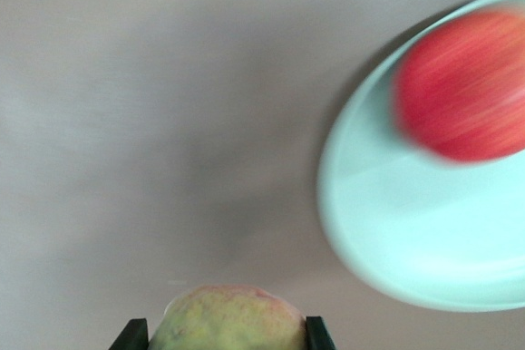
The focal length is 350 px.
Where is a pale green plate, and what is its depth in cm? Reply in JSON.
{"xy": [438, 232], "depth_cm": 26.7}
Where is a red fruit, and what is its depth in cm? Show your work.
Pixel: (466, 86)
Edges: (465, 15), (465, 160)
Size in pixels = 160 − 15 = 145 px
Physical size ≈ 7.3 cm
Depth = focal length × physical size / size in pixels = 350 × 7.3 / 145 = 17.6 cm
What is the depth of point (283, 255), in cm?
31.2
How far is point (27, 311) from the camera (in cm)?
42.7
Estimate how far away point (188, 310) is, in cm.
14.0
